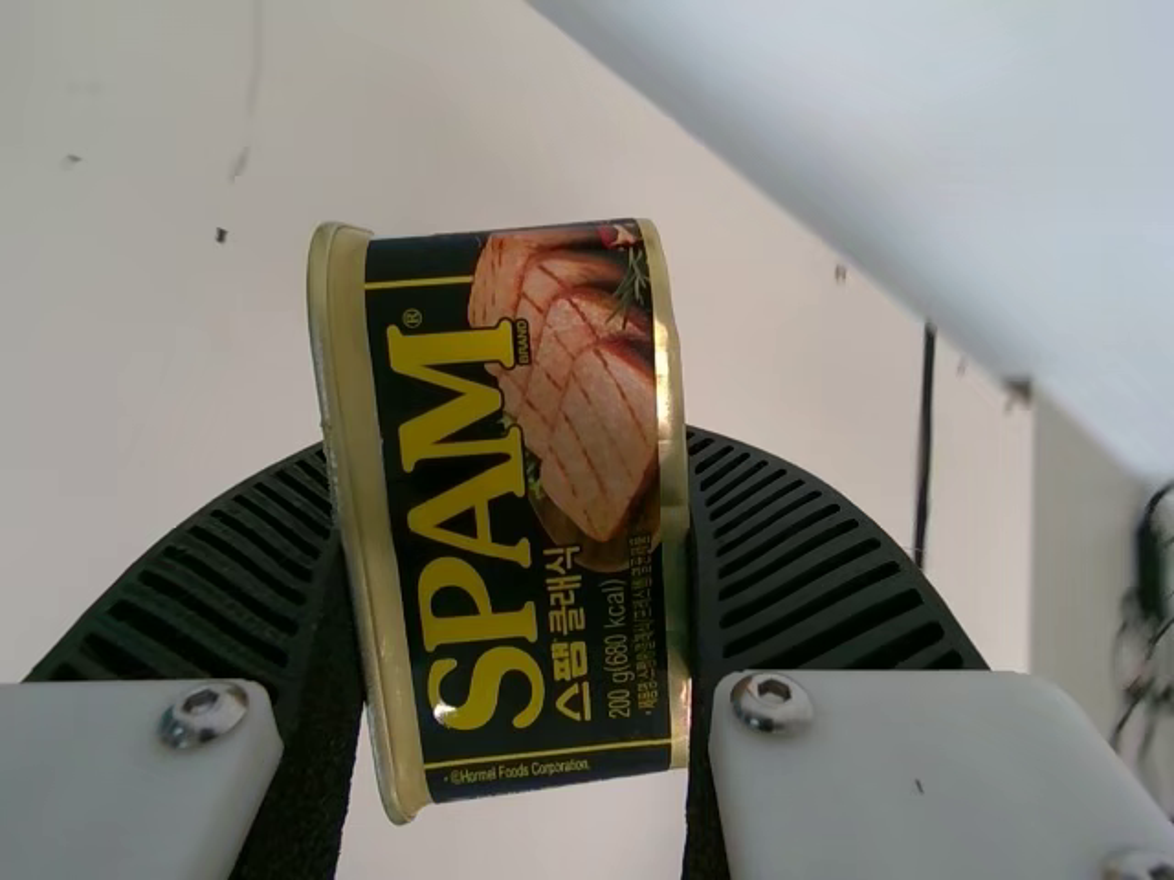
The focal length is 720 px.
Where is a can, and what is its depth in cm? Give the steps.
Pixel: (499, 367)
Endpoints: (480, 233), (554, 783)
Apparent span = sqrt((554 - 480)^2 + (783 - 233)^2) = 555 px
True span: about 7.8 cm
Depth = focal length * true span / apparent span = 720 * 7.8 / 555 = 10.1 cm
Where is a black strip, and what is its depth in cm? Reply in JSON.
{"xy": [930, 330], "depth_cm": 75.6}
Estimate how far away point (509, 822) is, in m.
0.383
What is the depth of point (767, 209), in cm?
58.9
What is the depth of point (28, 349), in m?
0.272
